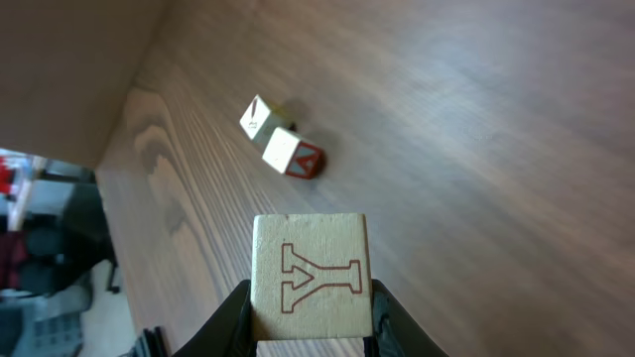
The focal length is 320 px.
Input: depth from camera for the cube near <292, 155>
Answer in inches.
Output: I'd say 9.6 inches.
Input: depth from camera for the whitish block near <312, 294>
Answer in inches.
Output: I'd say 3.2 inches.
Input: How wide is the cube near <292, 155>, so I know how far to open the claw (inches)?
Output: Somewhere near 1.2 inches.
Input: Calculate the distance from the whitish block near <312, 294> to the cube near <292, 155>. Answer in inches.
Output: It's about 6.7 inches.
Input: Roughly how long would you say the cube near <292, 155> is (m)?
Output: Around 0.044 metres long.
